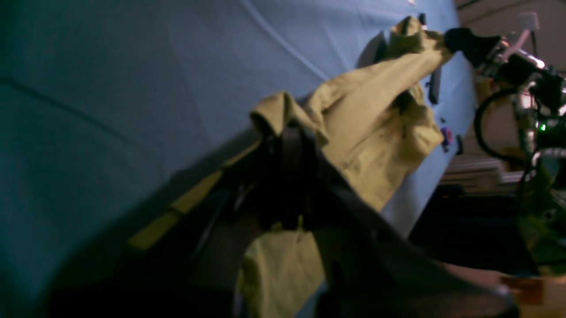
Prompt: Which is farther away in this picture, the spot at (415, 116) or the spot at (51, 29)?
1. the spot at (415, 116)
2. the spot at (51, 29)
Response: 1

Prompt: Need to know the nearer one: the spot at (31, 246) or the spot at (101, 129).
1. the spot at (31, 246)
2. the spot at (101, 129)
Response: 1

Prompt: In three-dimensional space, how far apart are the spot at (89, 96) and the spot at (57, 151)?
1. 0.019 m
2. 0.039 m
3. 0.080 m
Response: 2

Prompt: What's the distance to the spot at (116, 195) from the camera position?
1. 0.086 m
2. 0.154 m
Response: 2

